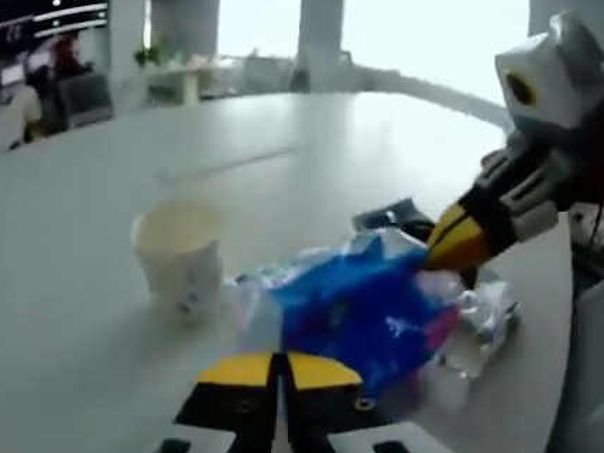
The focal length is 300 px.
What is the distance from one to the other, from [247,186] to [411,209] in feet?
0.784

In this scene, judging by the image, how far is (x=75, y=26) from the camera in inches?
127.62

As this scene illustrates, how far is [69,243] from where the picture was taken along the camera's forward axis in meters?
0.284

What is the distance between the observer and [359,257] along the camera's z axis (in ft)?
0.611

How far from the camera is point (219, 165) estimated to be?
1.657ft

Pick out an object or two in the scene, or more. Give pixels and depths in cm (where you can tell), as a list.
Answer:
- blue plastic pack [357,305]: 15.8 cm
- white table [69,219]: 32.4 cm
- white paper cup [179,260]: 18.1 cm
- clear plastic bottle [477,319]

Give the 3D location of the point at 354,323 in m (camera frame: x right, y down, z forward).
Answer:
(0.029, 0.052, 0.153)

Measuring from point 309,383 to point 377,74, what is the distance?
110.83 inches

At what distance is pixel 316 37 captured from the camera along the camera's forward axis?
2.730m

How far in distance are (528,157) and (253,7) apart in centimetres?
419.2

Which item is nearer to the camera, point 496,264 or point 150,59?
point 496,264

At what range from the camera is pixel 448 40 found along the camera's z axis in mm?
1851

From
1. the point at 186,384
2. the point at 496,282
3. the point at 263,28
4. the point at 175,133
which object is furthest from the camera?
the point at 263,28

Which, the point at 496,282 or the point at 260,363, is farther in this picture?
the point at 496,282

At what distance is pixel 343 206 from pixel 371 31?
2648 millimetres

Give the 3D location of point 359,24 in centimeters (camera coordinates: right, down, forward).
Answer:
(58.3, -190.8, 234.5)

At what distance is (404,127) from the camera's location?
3.074 feet

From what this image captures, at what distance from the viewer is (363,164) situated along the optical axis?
0.576 meters
